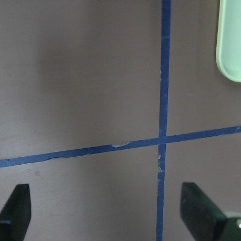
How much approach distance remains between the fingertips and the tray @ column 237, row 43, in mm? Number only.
143

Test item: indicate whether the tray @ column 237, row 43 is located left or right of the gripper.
right

